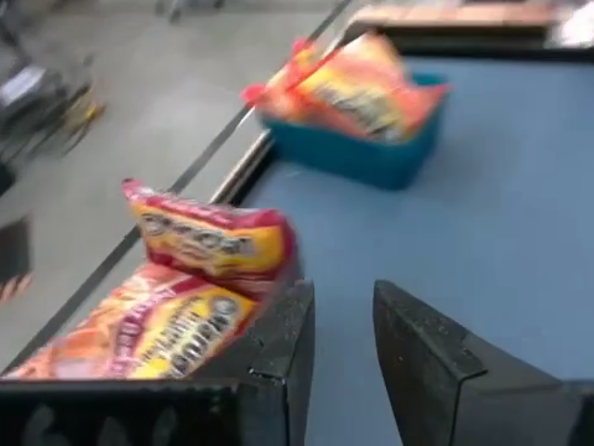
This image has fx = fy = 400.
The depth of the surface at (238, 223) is 27.6 cm.
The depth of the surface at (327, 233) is 39.9 cm.
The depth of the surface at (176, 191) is 185.7 cm.
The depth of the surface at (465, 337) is 7.1 cm.
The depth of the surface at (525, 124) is 43.5 cm.
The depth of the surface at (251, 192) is 46.4 cm.
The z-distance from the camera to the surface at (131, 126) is 235.3 cm.
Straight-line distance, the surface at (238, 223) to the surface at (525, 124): 35.1 cm.
